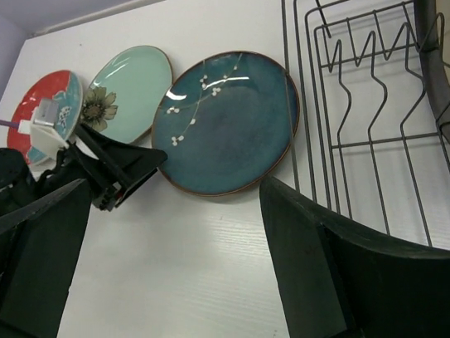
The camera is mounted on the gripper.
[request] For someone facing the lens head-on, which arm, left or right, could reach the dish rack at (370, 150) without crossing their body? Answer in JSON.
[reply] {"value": "left"}
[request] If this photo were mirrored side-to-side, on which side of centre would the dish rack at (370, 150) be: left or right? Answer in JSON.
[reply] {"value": "left"}
